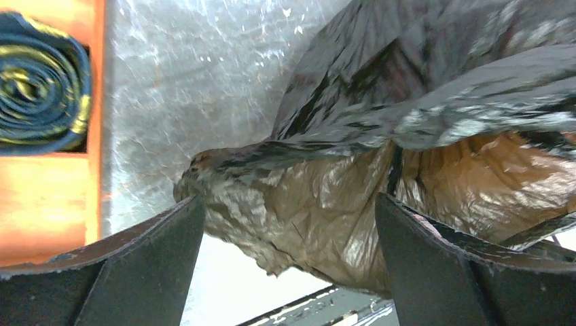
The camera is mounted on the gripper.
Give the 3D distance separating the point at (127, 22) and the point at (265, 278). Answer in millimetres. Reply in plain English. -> From the point at (127, 22) to the point at (265, 278) it is 298 mm.
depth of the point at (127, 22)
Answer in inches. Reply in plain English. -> The point at (127, 22) sits 10.5 in from the camera.
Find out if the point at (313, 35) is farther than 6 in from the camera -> Yes
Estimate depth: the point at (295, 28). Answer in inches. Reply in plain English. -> The z-distance from the camera to the point at (295, 28) is 14.0 in.
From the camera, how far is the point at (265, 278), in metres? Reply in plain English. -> In camera coordinates, the point at (265, 278) has a depth of 0.338 m.
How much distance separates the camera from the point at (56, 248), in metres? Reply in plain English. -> The range from the camera to the point at (56, 248) is 0.239 m.
